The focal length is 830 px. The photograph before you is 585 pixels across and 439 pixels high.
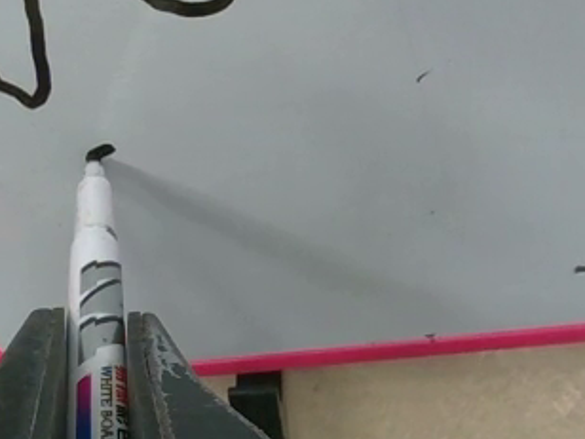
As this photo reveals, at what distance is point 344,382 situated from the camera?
256 mm

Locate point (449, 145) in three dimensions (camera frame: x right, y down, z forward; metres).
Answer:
(0.032, -0.016, 0.188)

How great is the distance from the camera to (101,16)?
16.5 centimetres

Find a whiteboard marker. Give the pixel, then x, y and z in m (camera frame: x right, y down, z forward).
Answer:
(97,297), at (-0.031, 0.012, 0.127)

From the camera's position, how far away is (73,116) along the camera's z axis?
7.15 inches

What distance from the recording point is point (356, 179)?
0.194 metres

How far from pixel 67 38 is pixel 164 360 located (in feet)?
0.285

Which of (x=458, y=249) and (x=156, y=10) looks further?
(x=458, y=249)

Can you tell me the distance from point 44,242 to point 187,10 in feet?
0.251

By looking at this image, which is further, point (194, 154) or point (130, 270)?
point (130, 270)

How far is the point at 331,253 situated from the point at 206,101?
5.2 centimetres

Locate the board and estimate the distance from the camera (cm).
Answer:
(528, 10), 16.7 cm

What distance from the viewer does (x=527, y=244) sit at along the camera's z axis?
0.673 feet

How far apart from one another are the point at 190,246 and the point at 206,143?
32 millimetres

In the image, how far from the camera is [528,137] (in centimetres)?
18.6

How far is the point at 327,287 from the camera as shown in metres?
0.216

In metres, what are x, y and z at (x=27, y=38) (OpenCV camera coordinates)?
(-0.056, -0.038, 0.168)

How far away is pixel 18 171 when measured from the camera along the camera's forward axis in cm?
19.2

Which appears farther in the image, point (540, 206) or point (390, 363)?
point (390, 363)
